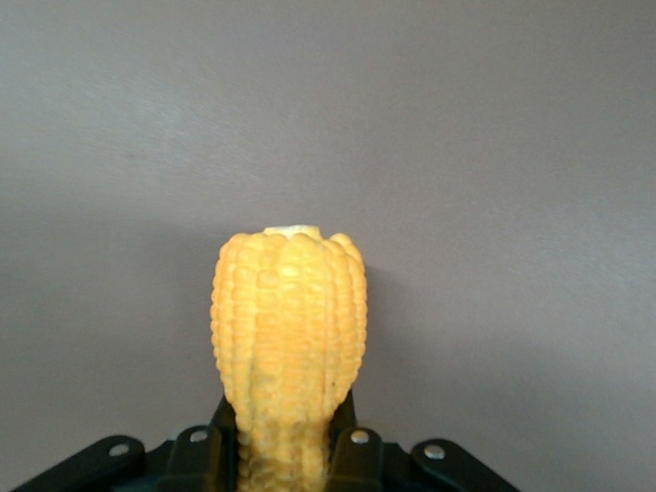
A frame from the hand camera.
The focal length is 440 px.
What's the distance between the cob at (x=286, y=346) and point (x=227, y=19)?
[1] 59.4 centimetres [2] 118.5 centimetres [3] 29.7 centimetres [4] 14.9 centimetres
[4]
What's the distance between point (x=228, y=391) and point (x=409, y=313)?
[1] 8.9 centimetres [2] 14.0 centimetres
[1]
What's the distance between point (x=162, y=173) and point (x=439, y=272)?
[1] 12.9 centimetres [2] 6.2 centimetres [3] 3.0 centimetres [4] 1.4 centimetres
[1]
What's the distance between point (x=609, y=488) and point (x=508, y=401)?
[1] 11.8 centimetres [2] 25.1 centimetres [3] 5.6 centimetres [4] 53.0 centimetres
[3]
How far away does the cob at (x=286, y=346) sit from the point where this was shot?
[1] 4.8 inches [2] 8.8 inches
[1]
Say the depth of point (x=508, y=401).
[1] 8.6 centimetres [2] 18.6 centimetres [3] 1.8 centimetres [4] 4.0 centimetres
[2]
